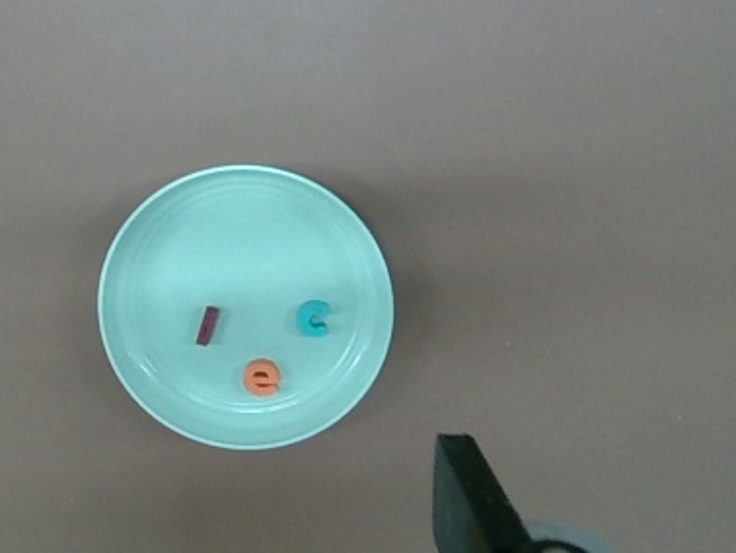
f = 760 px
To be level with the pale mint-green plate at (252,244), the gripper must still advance 35.3 centimetres.
